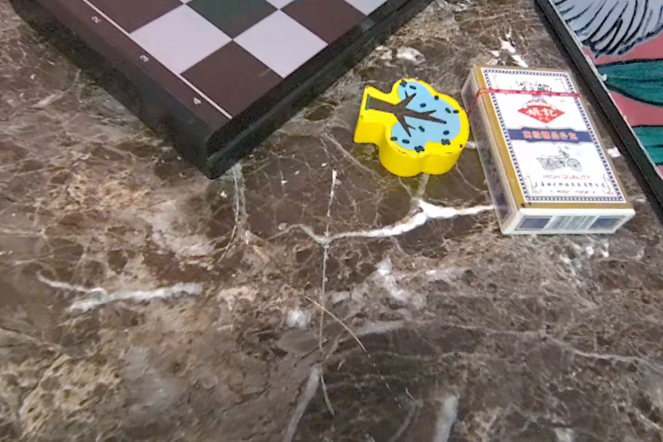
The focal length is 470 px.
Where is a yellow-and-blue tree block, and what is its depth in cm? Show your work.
Location: (417, 128)
Endpoints: (359, 111), (464, 146)
Size in the image = sqrt((464 - 359)^2 + (146 - 111)^2) = 111 px
True size: about 5.4 cm
Depth = focal length * true size / size in the image = 470 * 5.4 / 111 = 22.9 cm
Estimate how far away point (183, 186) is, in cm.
21.0
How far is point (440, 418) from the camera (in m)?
0.179
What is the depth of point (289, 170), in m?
0.224
